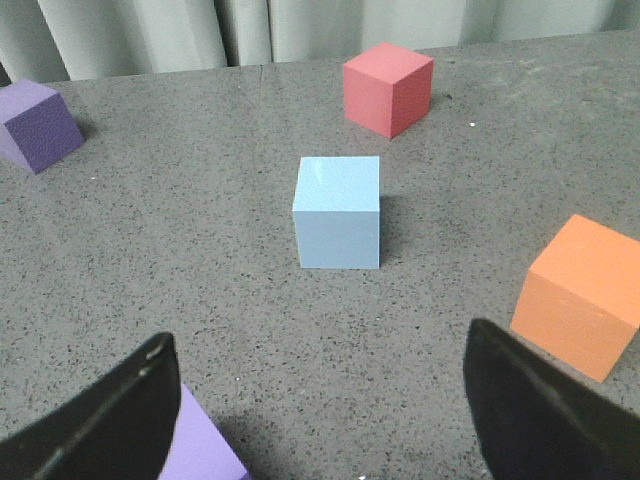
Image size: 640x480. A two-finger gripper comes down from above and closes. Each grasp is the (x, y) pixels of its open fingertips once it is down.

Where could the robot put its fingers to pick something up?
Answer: [[286, 213], [392, 213]]

